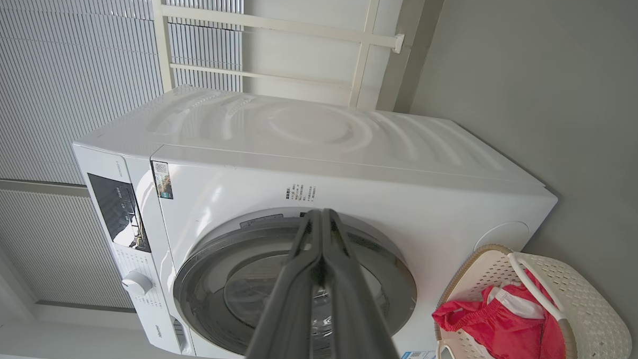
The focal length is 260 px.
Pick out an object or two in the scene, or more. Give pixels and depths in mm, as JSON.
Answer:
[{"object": "white railing", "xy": [271, 26], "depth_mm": 1112}, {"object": "clothes", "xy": [500, 328], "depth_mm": 444}, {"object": "basket", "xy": [585, 303], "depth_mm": 343}]

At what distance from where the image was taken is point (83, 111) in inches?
52.69

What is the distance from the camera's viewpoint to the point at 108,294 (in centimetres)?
193.3

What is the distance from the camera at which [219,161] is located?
0.395 m

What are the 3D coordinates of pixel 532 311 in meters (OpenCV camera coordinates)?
(0.354, 0.219, 0.412)

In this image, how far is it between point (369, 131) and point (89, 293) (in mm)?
2559

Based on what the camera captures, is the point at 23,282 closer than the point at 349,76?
No

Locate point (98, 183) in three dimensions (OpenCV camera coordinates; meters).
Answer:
(-0.353, 0.006, 0.402)

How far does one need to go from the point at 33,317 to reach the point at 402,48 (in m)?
3.144

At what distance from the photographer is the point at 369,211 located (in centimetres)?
44.0

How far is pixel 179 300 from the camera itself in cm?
47.8

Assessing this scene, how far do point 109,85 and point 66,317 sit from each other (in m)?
1.938

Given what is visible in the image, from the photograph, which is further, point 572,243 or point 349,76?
point 349,76

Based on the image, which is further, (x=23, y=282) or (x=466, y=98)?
(x=23, y=282)

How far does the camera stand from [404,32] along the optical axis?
113.7 centimetres

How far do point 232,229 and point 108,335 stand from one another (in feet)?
7.562

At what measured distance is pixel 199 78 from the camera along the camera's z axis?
4.299 ft

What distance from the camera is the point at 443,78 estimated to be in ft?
3.080
